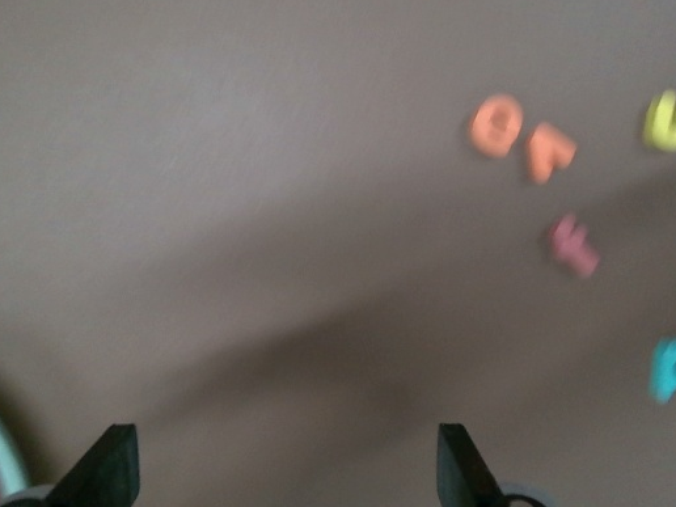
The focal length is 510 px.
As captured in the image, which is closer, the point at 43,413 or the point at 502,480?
the point at 43,413

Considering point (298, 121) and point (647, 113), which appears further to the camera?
point (647, 113)

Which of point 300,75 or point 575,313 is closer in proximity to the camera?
point 300,75

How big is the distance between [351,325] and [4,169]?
18.9 cm

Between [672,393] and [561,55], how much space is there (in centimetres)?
20.5

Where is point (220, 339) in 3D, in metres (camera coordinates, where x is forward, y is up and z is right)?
(0.263, -0.045, -0.061)

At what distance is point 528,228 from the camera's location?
27.8 cm

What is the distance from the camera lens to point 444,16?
0.845 feet

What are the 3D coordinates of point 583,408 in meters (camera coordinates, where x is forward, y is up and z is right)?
(0.297, -0.089, 0.141)

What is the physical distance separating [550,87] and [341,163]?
119mm

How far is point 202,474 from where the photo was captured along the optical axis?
27.1cm

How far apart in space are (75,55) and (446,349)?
0.240m

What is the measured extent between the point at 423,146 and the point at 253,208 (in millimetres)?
94

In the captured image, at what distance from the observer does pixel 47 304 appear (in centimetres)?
24.8

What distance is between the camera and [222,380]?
266 mm

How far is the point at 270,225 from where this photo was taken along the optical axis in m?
0.259

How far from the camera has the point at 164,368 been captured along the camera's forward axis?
0.855 feet

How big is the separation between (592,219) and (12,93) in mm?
305

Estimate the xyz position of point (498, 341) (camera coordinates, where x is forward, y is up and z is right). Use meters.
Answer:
(0.284, -0.048, 0.088)

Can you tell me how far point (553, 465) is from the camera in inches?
11.76

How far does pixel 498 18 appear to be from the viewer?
0.261 meters
